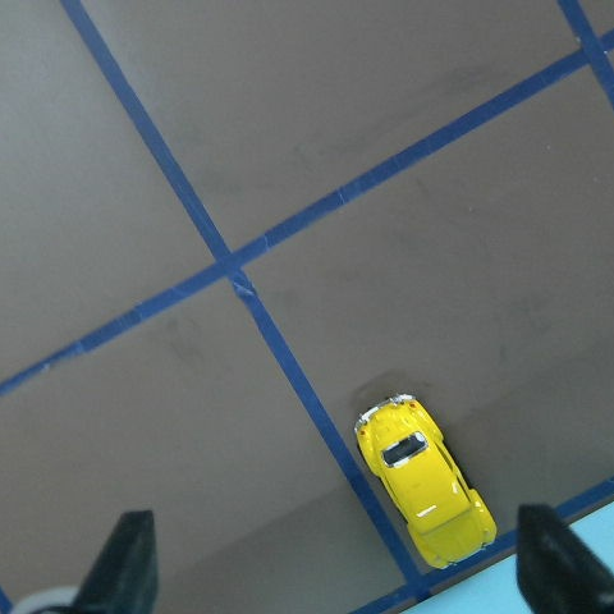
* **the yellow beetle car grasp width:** 4 cm.
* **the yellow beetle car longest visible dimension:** 10 cm.
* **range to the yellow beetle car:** 34 cm.
